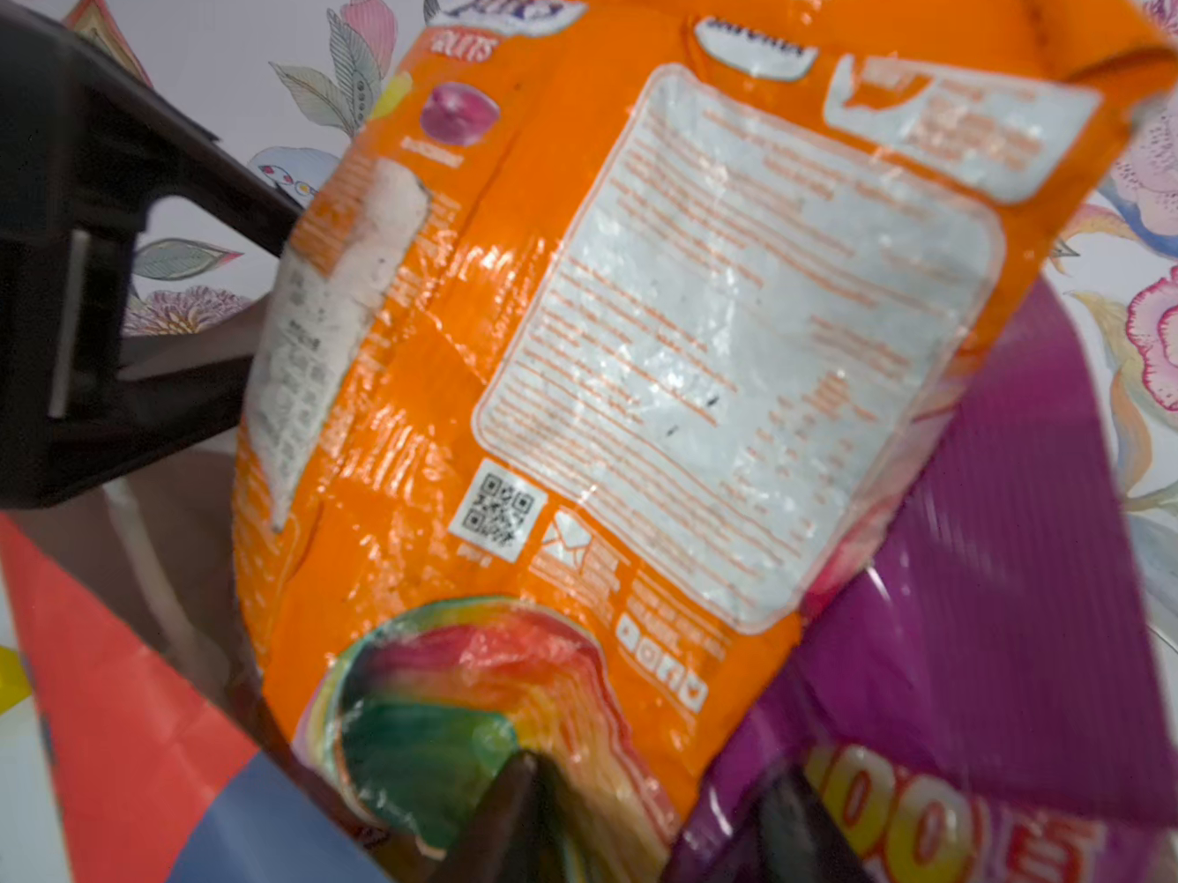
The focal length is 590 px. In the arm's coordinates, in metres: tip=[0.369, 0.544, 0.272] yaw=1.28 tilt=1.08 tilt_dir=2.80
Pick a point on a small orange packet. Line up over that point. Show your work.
Small orange packet: at (675, 234)
Going straight down, the gripper lands at: (651, 791)
Offset right in the picture ~ -0.003 m
Offset up in the picture ~ 0.060 m
Picture right, in the arm's axes = (cos(yaw), sin(yaw)) = (cos(1.28), sin(1.28)) = (0.287, 0.958)
Picture up, in the arm's axes = (-sin(yaw), cos(yaw)) = (-0.958, 0.287)
Move = offset right * picture right + offset up * picture up = -0.003 * (0.287, 0.958) + 0.060 * (-0.958, 0.287) = (-0.058, 0.014) m
New position = tip + move = (0.369, 0.544) + (-0.058, 0.014) = (0.311, 0.558) m
Length of the move = sqrt((-0.058)**2 + 0.014**2) = 0.060 m
Already lined up (within 0.02 m)? 0.060 >= 0.02, so no
